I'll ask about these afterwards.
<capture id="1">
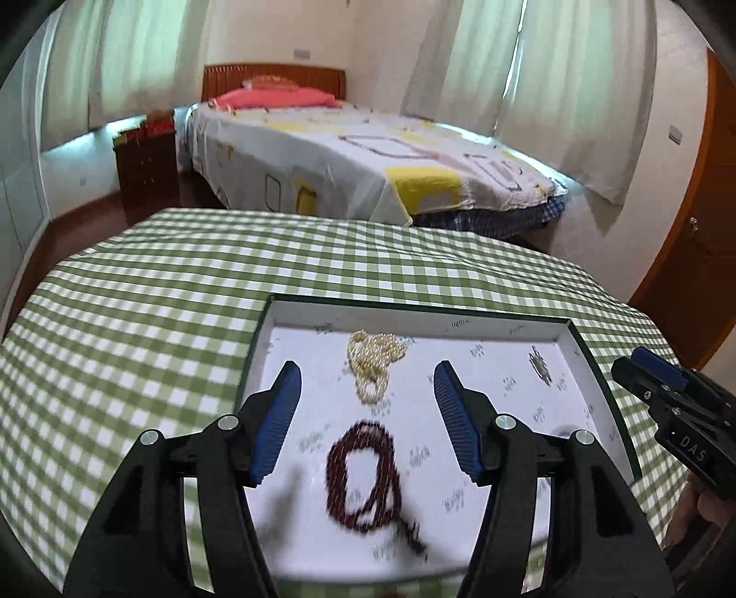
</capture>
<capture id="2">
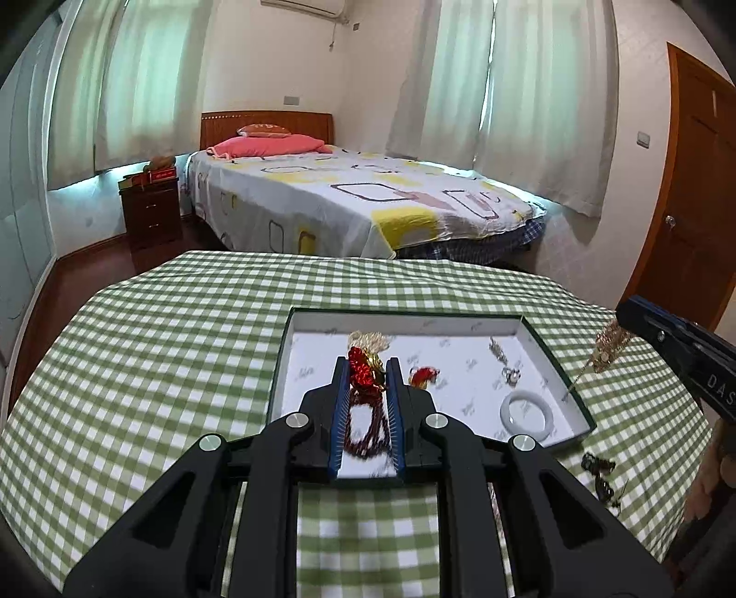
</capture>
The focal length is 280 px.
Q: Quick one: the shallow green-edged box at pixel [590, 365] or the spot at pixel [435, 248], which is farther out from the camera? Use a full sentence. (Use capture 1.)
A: Depth comparison of the spot at pixel [435, 248] and the shallow green-edged box at pixel [590, 365]: the farther is the spot at pixel [435, 248].
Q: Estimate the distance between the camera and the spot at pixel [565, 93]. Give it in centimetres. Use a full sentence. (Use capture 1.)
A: Measured from the camera, the spot at pixel [565, 93] is 95.6 centimeters away.
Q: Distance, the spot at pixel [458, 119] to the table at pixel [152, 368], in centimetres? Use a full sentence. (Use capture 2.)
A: The distance of the spot at pixel [458, 119] from the table at pixel [152, 368] is about 204.1 centimeters.
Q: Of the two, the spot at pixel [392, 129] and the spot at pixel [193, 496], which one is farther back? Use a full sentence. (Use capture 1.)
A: Of the spot at pixel [392, 129] and the spot at pixel [193, 496], the one sitting further away is the spot at pixel [392, 129].
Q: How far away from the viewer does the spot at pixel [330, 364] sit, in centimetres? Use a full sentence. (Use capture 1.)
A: The camera sees the spot at pixel [330, 364] at a depth of 22.8 centimeters.
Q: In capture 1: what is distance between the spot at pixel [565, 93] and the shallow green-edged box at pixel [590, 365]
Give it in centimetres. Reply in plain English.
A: Straight-line distance, the spot at pixel [565, 93] to the shallow green-edged box at pixel [590, 365]: 162.3 centimeters.
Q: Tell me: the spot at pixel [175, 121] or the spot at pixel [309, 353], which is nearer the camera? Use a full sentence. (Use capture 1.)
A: Between the spot at pixel [175, 121] and the spot at pixel [309, 353], the one closer to the camera is the spot at pixel [309, 353].
